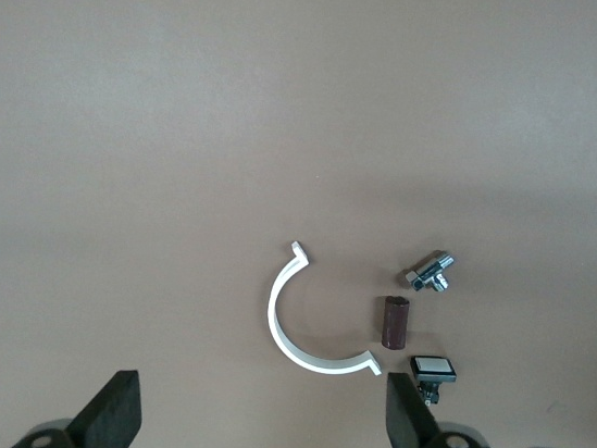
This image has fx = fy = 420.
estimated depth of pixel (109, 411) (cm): 12.2
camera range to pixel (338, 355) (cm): 55.1
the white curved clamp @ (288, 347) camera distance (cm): 53.2
